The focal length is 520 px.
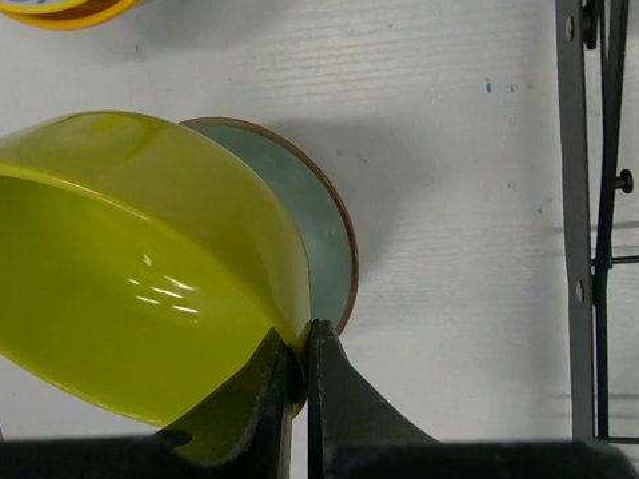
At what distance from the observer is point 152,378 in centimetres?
17.6

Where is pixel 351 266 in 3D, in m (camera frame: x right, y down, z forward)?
(0.017, 0.014, 0.270)

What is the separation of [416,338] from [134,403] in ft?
0.513

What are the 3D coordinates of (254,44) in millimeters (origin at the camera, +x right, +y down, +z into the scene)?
(-33, -98, 260)

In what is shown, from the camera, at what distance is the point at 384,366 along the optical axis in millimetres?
290

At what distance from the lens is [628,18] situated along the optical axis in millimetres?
211

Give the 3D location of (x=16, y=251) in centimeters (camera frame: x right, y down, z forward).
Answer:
(-9.3, 0.4, 16.2)

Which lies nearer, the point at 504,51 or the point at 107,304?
the point at 107,304

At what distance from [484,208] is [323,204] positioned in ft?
0.263

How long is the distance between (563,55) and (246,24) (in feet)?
0.494

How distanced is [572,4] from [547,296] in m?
0.139

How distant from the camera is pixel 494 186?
246 mm

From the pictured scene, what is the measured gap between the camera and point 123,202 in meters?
0.103

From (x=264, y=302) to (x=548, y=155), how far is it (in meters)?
0.177

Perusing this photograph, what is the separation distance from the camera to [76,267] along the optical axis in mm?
176

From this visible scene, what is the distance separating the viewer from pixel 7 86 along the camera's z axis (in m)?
0.308

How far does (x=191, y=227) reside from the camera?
0.108 m

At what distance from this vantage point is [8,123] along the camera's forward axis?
0.315 meters

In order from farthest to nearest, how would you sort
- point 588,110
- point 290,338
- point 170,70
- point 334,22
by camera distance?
point 170,70, point 334,22, point 588,110, point 290,338

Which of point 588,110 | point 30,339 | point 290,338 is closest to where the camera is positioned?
point 290,338

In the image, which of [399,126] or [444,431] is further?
[444,431]

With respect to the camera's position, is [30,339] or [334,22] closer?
[30,339]

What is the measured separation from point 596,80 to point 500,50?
0.142ft
